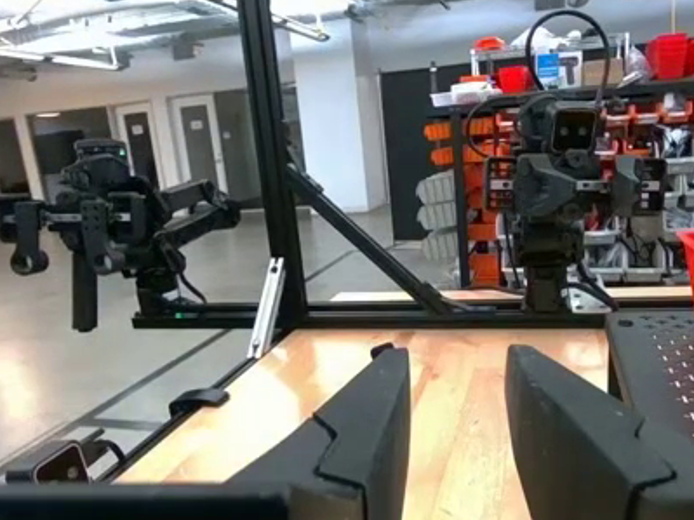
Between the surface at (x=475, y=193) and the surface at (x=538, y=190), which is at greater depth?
the surface at (x=475, y=193)
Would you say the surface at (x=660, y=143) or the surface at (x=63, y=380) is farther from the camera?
the surface at (x=63, y=380)
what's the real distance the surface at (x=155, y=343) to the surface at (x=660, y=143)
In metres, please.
2.89 m
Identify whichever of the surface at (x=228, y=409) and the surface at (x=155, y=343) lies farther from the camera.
the surface at (x=155, y=343)
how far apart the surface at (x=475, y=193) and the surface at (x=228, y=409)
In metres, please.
2.33 m
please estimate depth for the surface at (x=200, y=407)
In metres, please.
0.61 m
